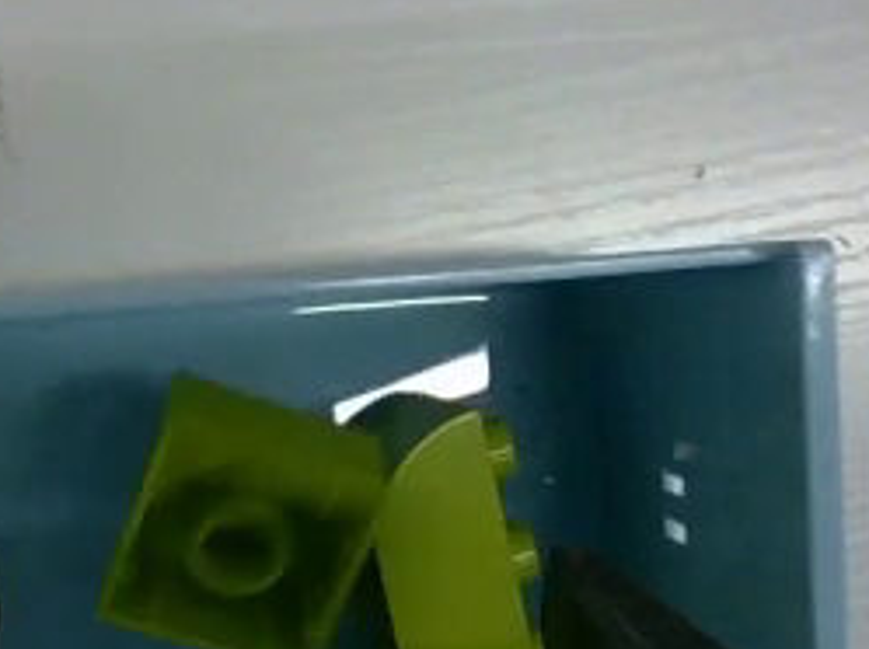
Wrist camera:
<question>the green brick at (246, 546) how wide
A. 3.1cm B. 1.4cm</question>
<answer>A</answer>
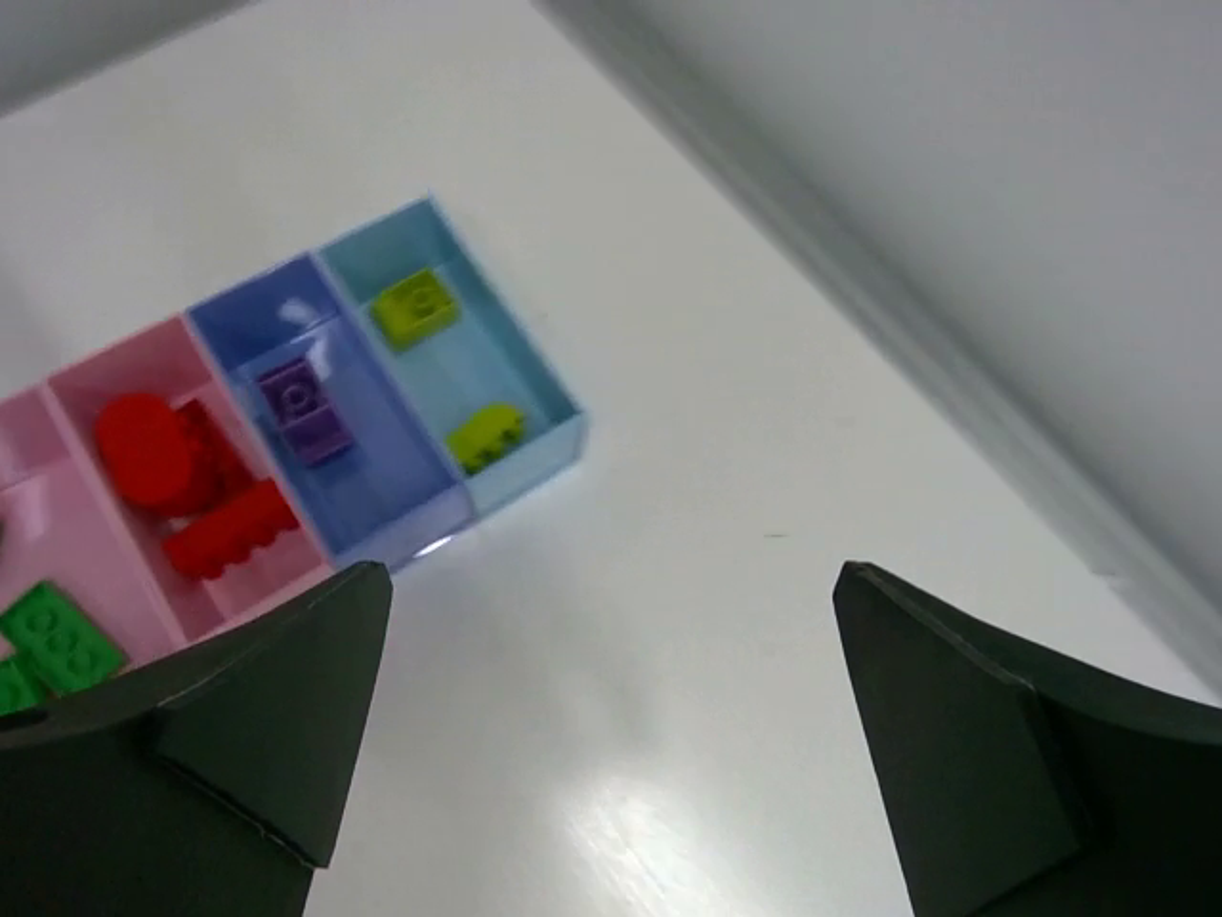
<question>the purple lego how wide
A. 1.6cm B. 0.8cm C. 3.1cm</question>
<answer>C</answer>
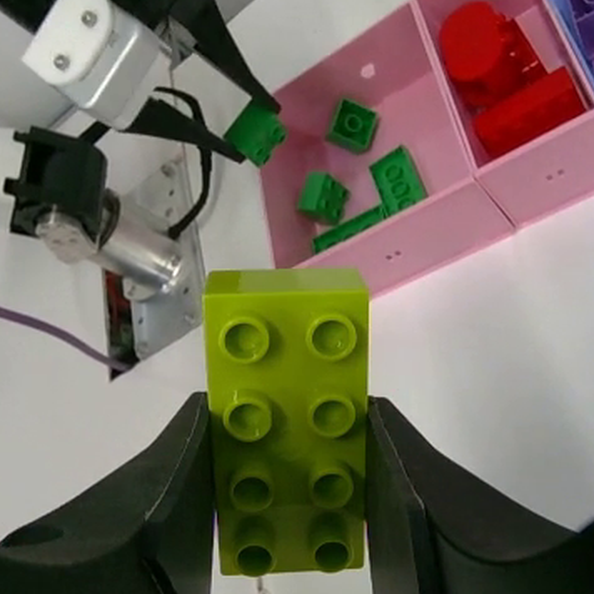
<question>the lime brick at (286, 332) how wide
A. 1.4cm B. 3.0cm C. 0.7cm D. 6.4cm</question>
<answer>B</answer>
